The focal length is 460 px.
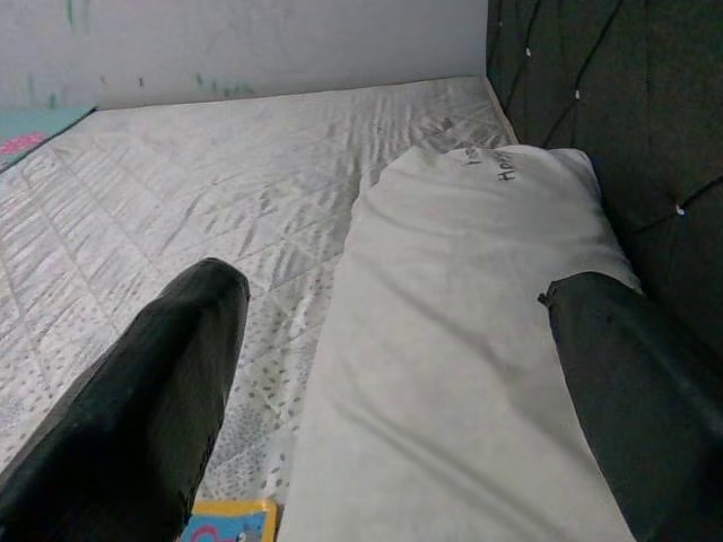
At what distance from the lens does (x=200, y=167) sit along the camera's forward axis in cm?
102.4

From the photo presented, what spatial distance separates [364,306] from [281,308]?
9.88 inches

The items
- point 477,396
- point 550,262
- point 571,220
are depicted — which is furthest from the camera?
point 571,220

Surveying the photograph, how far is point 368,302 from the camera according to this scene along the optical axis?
1.386 ft

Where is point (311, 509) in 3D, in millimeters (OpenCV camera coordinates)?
(-38, 171, 322)

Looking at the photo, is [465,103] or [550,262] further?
[465,103]

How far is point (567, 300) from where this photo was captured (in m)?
0.09

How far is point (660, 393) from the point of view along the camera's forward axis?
6.7 cm

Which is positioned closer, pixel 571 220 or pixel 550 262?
pixel 550 262

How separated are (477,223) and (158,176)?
809mm

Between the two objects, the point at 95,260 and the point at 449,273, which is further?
the point at 95,260

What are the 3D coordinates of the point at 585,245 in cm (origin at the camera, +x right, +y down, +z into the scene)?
(20.3, -1.9, 42.2)

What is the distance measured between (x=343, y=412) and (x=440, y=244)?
0.18 m

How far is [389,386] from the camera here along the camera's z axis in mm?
345

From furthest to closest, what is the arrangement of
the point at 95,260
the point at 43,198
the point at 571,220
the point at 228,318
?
the point at 43,198 > the point at 95,260 > the point at 571,220 > the point at 228,318

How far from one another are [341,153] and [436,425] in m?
0.78

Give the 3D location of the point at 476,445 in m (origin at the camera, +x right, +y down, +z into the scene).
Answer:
(0.071, 0.114, 0.292)

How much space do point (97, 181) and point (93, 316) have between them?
1.630 ft

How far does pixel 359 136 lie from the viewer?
105.3cm

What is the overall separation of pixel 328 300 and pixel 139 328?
585 millimetres

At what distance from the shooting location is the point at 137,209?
90.6cm

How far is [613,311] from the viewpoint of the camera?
0.259ft

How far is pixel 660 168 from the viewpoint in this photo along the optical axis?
1.447 feet
